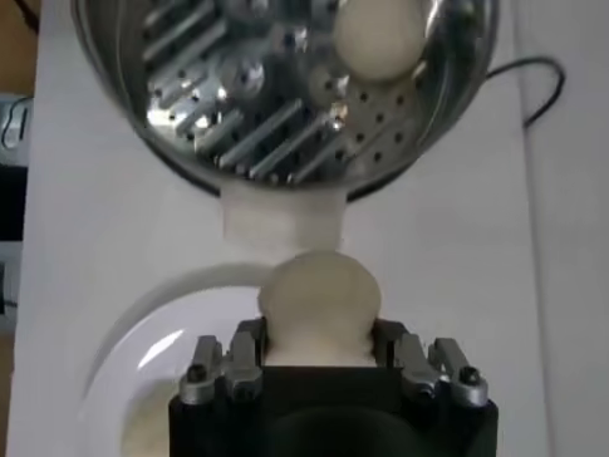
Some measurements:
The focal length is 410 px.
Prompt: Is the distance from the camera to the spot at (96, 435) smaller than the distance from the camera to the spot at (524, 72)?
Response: yes

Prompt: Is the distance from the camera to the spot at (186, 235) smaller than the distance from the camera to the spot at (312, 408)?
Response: no

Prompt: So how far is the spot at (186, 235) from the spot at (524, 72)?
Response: about 47 centimeters

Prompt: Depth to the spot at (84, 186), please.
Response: about 46 centimeters

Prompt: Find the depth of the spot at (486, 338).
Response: about 48 centimeters

